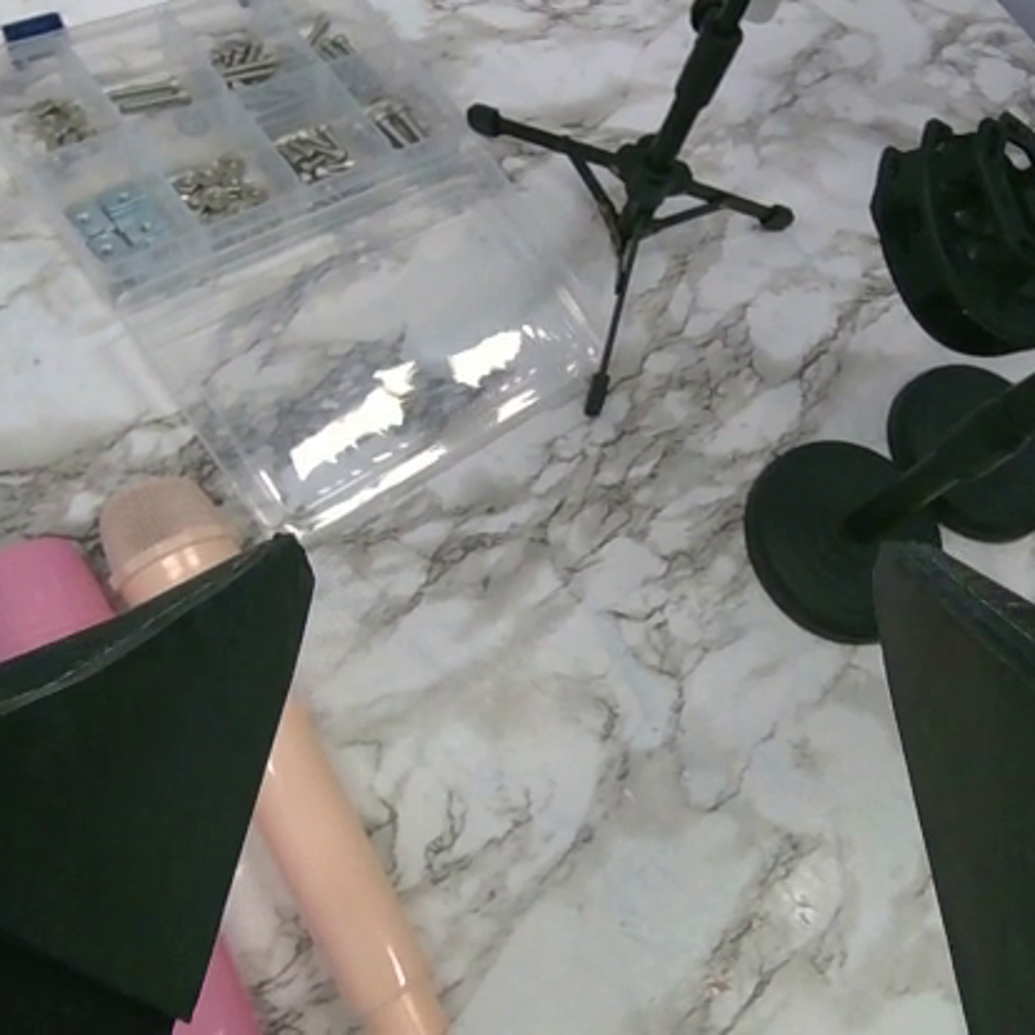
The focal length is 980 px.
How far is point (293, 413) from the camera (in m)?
0.453
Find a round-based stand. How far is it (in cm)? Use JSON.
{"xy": [813, 571], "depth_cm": 48.4}
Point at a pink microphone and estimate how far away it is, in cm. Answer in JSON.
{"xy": [36, 591], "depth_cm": 34.9}
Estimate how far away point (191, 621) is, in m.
0.110
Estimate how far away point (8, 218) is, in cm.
45.0
